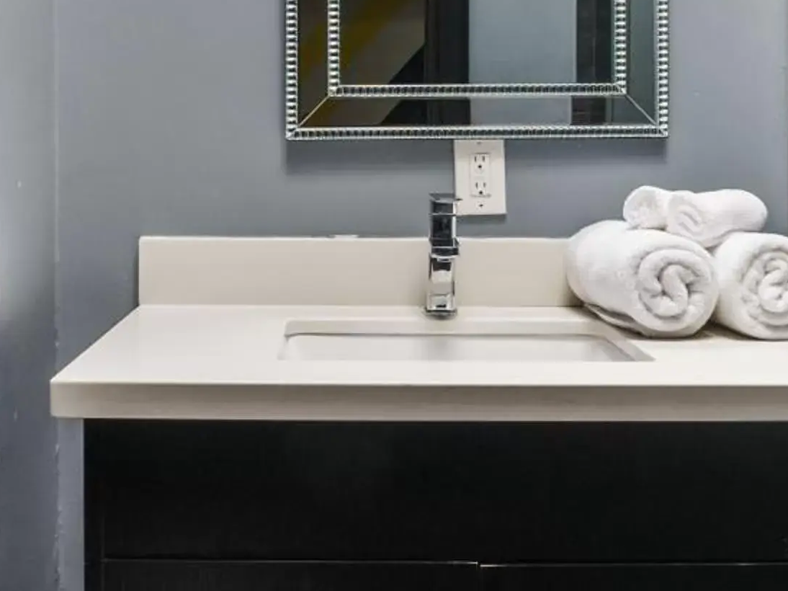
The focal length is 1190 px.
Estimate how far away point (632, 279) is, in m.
1.431
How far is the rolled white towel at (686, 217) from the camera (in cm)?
151.4
